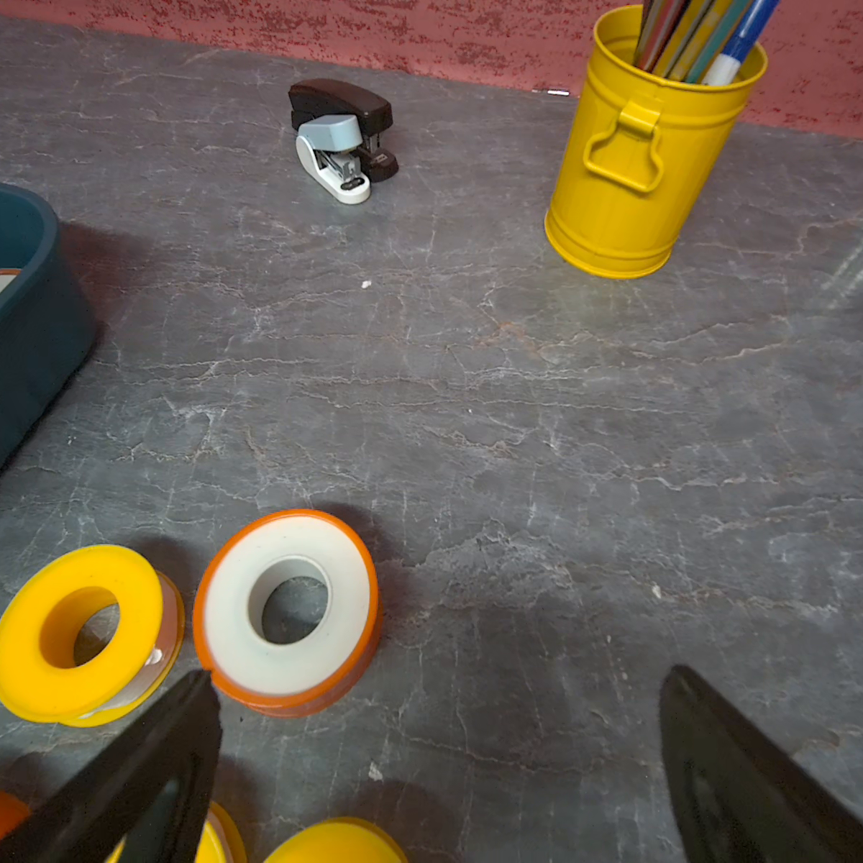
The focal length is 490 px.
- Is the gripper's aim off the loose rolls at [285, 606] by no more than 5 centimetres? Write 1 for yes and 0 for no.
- 0
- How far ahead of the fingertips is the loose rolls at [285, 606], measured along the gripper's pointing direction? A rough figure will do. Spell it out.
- nine centimetres
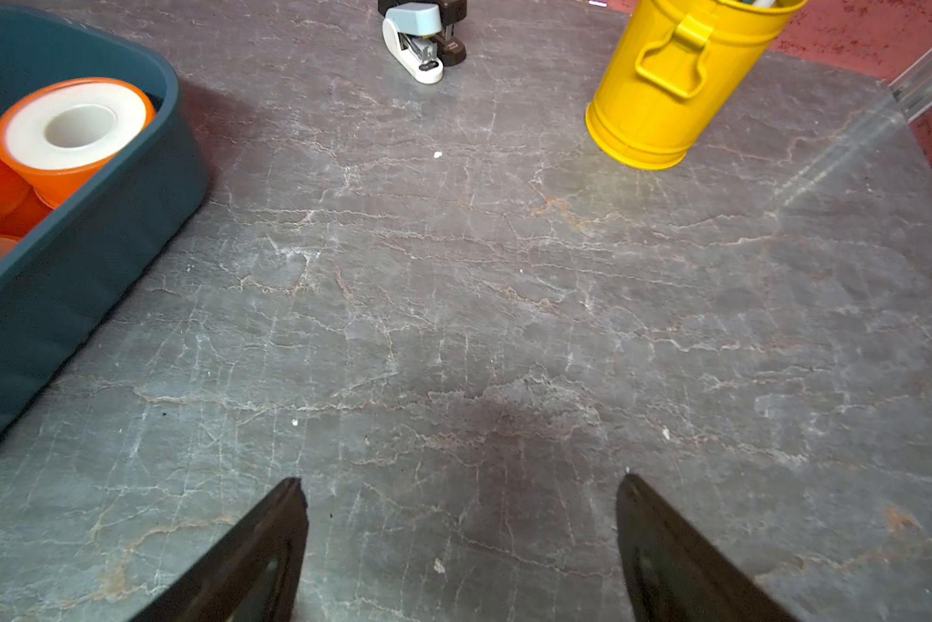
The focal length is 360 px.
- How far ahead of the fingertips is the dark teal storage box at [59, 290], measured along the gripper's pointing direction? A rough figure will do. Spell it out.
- eight centimetres
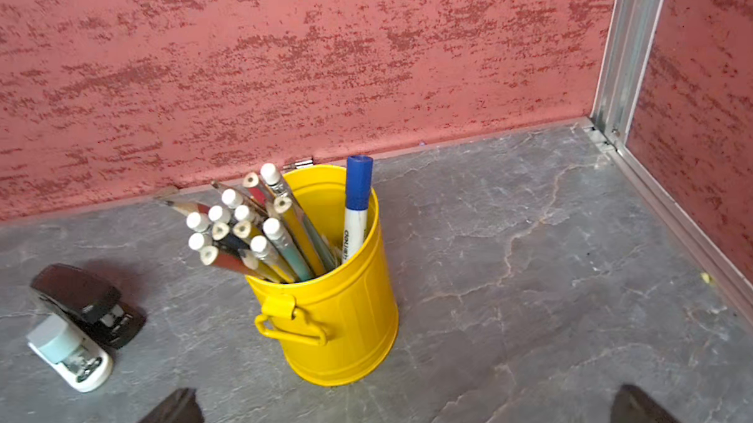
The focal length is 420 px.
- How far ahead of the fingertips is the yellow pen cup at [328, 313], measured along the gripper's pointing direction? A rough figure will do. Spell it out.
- twelve centimetres
